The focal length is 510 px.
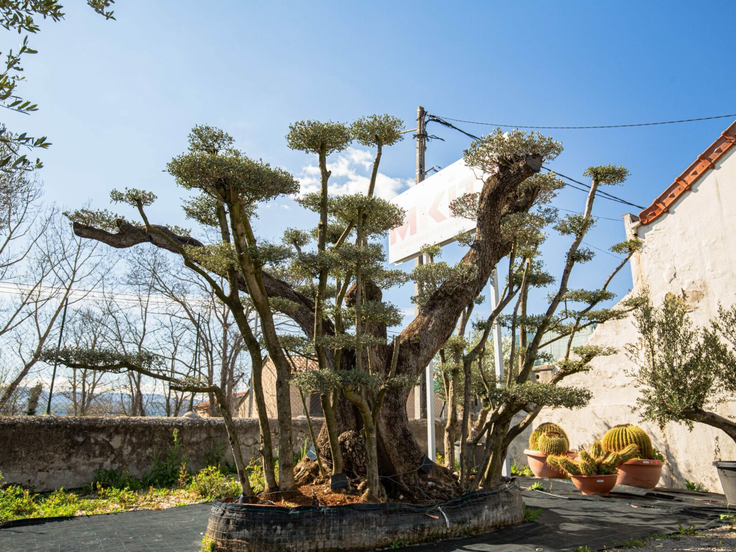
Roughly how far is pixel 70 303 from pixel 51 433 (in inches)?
203

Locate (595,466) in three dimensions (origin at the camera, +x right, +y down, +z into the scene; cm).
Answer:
(278, 233, 616)

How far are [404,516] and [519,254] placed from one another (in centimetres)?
281

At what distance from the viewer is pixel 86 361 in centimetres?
378

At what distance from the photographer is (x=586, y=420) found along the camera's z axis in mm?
8111

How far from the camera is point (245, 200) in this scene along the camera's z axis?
4155 millimetres

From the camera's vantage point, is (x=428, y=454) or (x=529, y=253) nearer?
(x=529, y=253)

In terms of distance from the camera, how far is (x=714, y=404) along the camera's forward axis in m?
6.50

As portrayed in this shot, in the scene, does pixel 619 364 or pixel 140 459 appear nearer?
pixel 140 459

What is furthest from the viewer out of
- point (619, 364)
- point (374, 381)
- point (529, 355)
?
point (619, 364)

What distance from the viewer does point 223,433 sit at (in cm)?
740

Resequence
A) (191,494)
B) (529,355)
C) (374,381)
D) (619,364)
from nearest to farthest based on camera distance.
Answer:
(374,381), (529,355), (191,494), (619,364)

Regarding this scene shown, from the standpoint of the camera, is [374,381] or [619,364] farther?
[619,364]

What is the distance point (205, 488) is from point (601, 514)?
13.9ft

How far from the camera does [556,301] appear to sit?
4.92m

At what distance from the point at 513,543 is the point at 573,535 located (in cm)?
64

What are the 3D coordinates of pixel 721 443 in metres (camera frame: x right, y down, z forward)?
(4.61, 2.18, 6.51)

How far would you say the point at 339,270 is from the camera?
15.4ft

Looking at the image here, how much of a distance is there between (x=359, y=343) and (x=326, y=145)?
5.90 feet

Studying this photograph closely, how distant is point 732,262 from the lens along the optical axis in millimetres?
6756

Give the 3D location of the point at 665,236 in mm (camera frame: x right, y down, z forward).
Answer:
(4578, -613, 7709)

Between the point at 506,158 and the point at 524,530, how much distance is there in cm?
339

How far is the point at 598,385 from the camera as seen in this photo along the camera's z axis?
8076 mm
